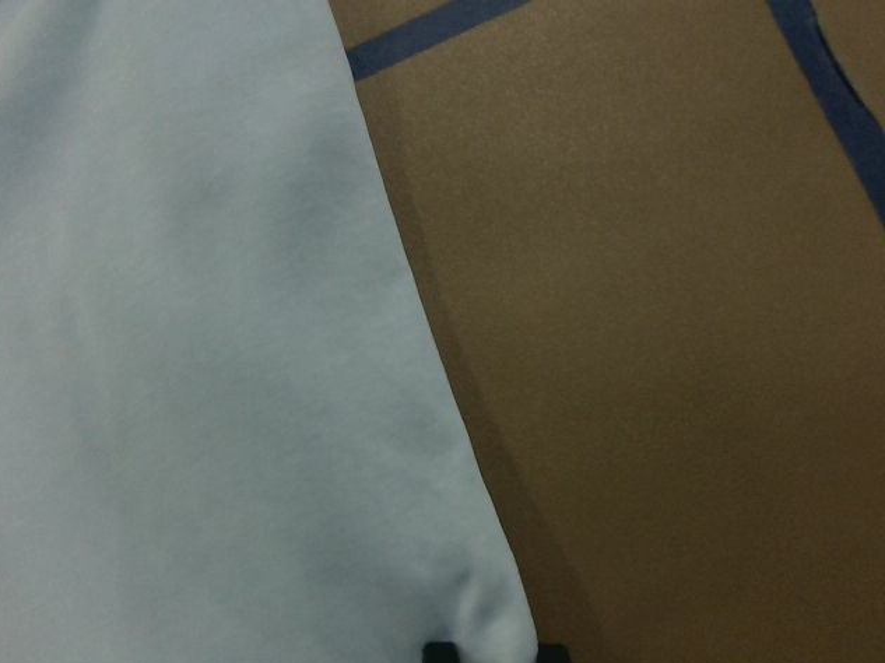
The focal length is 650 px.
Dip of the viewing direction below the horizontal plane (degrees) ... 78°
